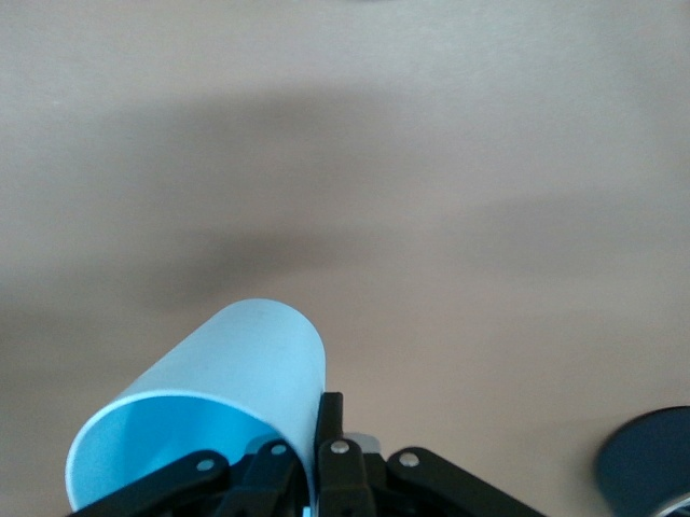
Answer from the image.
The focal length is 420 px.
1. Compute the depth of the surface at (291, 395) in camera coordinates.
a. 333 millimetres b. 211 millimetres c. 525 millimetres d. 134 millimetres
d
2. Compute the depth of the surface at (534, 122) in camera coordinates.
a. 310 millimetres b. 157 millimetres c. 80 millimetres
a
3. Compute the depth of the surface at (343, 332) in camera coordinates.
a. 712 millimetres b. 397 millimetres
b
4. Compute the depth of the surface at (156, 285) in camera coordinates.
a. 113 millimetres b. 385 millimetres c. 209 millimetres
b
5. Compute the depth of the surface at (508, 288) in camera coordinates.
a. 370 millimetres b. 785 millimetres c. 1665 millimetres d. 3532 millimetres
a
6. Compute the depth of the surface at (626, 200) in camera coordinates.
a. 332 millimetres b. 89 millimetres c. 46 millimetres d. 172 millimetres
a
